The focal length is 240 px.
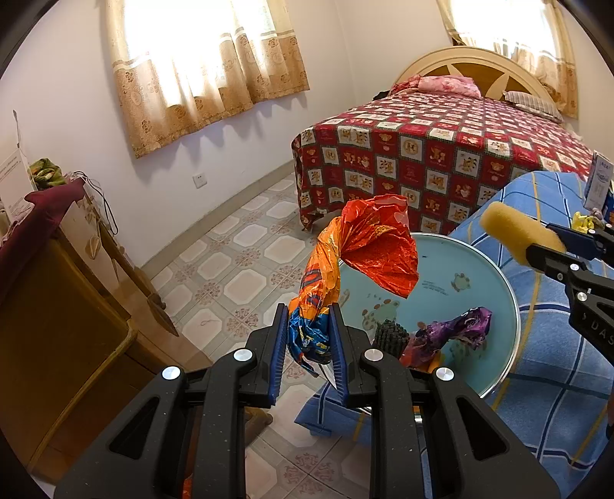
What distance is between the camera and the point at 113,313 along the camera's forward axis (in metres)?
0.23

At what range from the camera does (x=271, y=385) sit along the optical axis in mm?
66

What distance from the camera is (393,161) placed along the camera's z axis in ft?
2.51

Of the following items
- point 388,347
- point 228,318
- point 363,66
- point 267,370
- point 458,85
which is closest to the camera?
point 267,370

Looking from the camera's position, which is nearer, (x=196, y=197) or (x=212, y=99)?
(x=212, y=99)

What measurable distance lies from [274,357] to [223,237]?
152.2cm

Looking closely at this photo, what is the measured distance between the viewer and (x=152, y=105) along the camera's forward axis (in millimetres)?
921

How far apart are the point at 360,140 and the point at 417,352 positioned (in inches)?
29.84

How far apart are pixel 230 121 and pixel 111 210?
1.00m

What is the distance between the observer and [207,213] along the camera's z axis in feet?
5.17

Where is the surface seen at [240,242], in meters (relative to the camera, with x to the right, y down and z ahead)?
(-0.412, -0.065, 1.415)

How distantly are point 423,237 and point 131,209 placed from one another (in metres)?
1.48

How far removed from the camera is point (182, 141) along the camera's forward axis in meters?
1.23

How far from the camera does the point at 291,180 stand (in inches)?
75.61

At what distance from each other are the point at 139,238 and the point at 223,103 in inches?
39.78

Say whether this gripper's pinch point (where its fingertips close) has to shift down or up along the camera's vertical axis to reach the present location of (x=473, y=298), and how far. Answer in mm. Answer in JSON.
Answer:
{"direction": "down", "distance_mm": 25}

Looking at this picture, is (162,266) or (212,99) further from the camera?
(162,266)

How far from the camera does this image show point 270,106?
5.386 feet

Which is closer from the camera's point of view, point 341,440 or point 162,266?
point 341,440

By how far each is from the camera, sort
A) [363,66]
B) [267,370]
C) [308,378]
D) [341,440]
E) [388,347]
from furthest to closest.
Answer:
1. [363,66]
2. [308,378]
3. [341,440]
4. [388,347]
5. [267,370]

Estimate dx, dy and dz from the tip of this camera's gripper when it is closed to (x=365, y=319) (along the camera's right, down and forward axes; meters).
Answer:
(0.092, 0.071, 0.229)

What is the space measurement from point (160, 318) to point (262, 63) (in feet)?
5.84

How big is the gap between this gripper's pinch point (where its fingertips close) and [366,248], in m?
0.06

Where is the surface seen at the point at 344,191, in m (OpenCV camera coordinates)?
(0.167, -0.270, 1.020)

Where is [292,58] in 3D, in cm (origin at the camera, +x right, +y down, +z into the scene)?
(-12.7, -164.5, 151.2)

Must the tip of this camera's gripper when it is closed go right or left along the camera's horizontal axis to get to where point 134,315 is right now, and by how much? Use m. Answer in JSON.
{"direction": "left", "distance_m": 0.286}

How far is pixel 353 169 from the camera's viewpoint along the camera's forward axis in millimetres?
911
